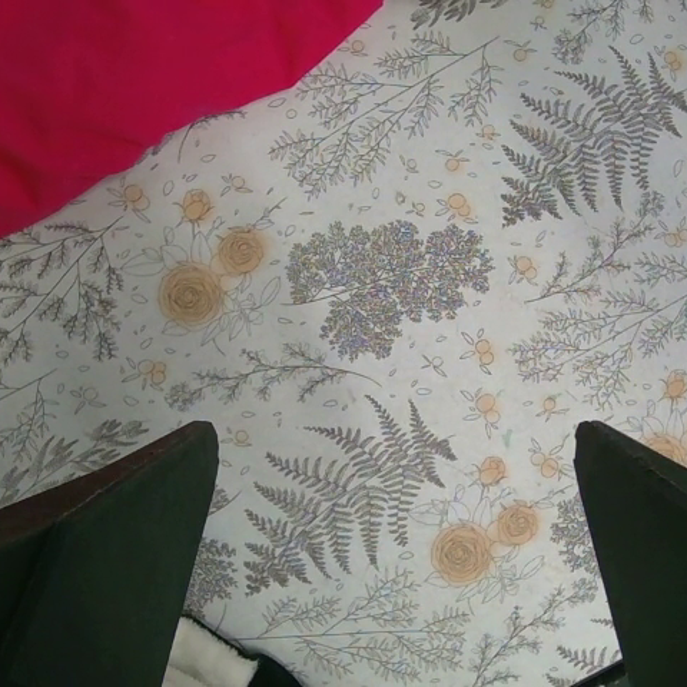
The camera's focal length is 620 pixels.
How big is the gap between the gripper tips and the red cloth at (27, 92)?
316 millimetres
